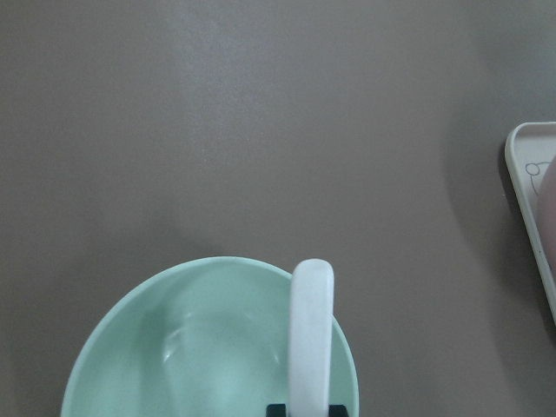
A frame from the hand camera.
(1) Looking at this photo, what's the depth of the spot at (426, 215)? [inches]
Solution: 12.6 inches.
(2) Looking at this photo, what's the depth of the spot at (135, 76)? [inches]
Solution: 10.3 inches.
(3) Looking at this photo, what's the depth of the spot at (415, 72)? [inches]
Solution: 14.0 inches.
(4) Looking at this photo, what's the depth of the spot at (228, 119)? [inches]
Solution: 11.0 inches.
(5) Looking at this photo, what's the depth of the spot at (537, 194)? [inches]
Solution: 14.3 inches.
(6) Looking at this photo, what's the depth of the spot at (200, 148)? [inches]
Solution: 10.5 inches.
